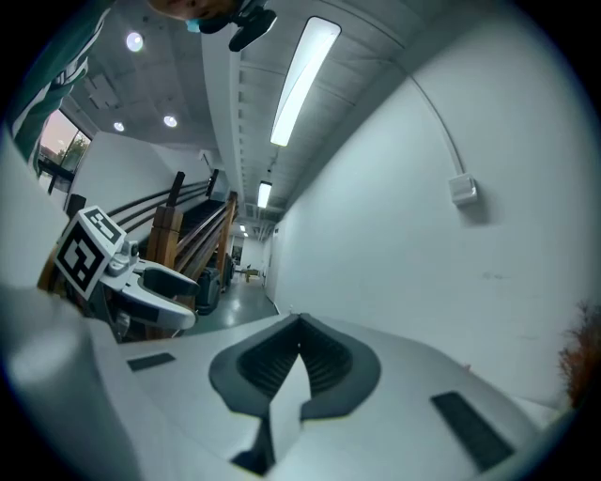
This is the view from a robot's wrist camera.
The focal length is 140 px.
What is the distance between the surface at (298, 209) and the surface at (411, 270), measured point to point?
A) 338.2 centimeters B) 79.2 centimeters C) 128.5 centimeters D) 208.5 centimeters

D) 208.5 centimeters

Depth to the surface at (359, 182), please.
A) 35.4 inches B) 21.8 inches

A) 35.4 inches

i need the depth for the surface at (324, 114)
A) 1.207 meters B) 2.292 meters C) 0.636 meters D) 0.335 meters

A) 1.207 meters

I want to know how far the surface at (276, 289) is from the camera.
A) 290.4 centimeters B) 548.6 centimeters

A) 290.4 centimeters

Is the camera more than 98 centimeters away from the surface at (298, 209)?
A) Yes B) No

A) Yes

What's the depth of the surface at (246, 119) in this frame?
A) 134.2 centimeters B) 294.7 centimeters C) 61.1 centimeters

A) 134.2 centimeters

